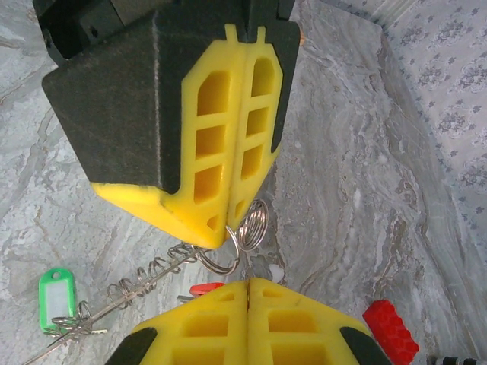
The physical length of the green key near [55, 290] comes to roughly 4.5 cm.
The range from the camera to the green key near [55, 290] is 22.6 cm.
